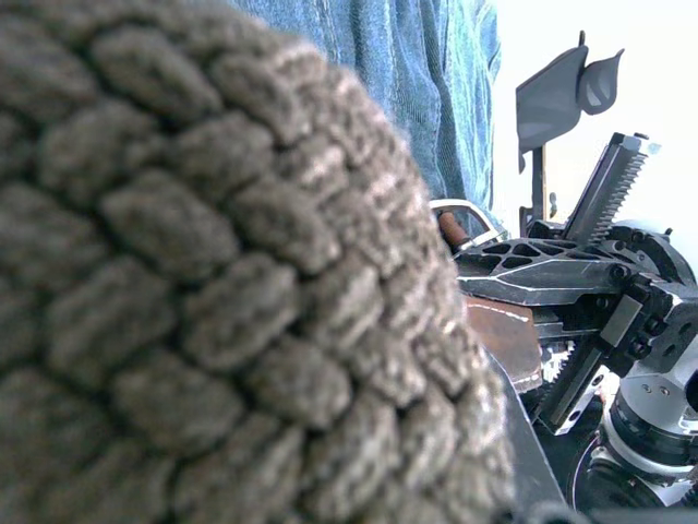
How far does pixel (513, 258) lie from the point of view of this shot in mm? A rough figure will do. Number only.
130
How far does pixel (676, 259) lie from the point of view of this shot in mm? A rough figure will do. Number only.
146
Work out how far pixel (419, 372) is from the camera's viewpoint. Give it in mm. A rough figure will do. Number only.
66
If I'm looking through this camera, how far away is pixel (327, 457) in mm? A rough figure will do. Number only.
55
Which has the larger depth value, pixel (686, 239) or pixel (93, 223)?
pixel (686, 239)
